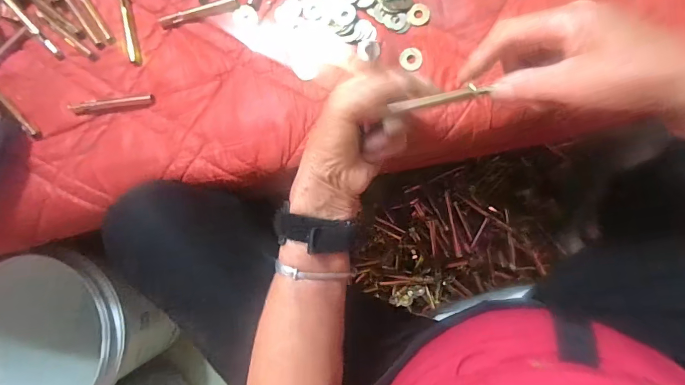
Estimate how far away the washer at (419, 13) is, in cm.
38.7
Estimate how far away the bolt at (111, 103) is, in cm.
41.8
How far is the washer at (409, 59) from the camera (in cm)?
38.4
